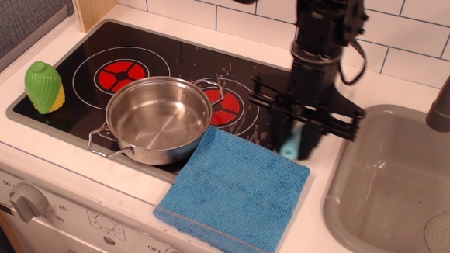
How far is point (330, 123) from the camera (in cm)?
40.6
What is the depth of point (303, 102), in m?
0.399
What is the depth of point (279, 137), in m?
0.433
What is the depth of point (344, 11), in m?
0.359
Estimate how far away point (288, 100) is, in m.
0.425
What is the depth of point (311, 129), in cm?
40.7
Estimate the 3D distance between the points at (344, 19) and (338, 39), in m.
0.024
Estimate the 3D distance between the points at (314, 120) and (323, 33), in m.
0.080
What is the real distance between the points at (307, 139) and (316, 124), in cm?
1.9
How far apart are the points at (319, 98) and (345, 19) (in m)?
0.077
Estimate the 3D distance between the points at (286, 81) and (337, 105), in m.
0.050
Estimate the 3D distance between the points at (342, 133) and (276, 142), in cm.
6.3
